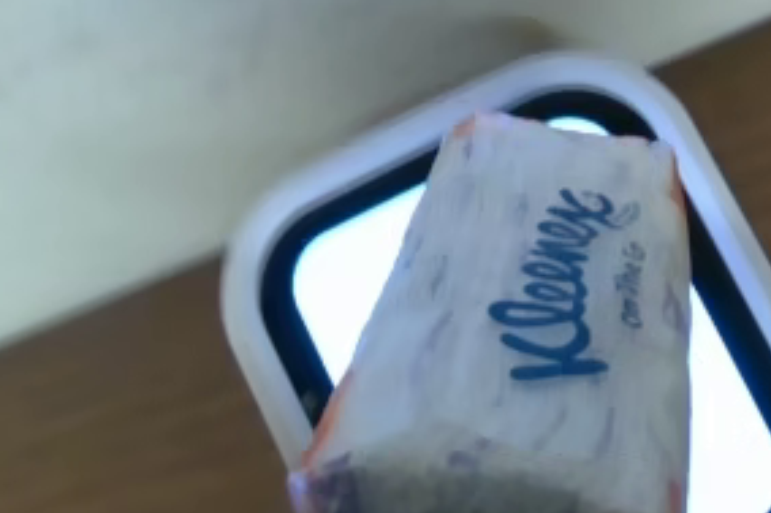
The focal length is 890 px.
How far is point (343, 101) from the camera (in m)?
0.223
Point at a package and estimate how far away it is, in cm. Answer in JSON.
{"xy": [490, 479], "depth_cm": 5.7}
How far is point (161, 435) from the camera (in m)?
0.240
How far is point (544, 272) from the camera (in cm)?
7.2
